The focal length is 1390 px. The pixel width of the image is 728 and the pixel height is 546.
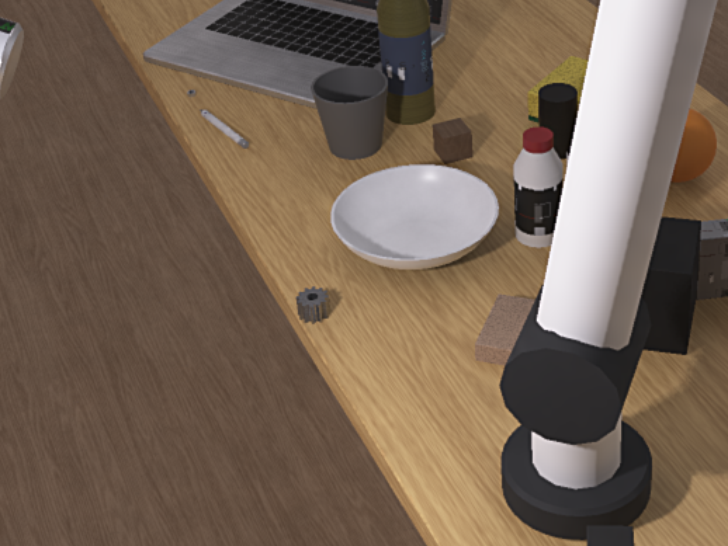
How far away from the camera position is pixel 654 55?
0.844 m

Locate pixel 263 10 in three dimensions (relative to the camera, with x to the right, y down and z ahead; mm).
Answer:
(-136, -356, 1872)

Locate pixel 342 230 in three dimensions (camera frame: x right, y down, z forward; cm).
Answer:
(-2.2, -4.3, 141.9)

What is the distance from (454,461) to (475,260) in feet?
0.935

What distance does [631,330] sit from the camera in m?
1.020

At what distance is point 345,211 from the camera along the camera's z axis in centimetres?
144.4

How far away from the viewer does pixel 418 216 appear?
4.817 ft

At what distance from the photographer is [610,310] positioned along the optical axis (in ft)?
3.222

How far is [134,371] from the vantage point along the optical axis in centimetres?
264.3

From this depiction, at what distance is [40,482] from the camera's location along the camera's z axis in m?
2.429

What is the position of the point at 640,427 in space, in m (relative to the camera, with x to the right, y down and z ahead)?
(0.239, 0.134, 1.194)

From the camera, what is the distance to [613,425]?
1020mm

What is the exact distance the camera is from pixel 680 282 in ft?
3.985
